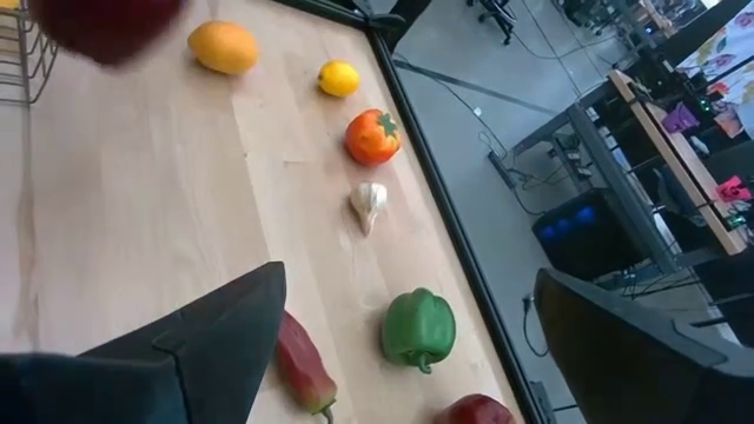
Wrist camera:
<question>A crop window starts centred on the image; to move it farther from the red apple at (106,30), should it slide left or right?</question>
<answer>Right</answer>
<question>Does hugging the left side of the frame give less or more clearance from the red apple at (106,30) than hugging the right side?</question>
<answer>Less</answer>
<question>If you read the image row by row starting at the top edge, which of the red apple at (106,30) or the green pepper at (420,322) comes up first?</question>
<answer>The red apple</answer>
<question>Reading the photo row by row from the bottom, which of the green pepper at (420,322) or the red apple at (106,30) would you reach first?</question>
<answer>The green pepper</answer>
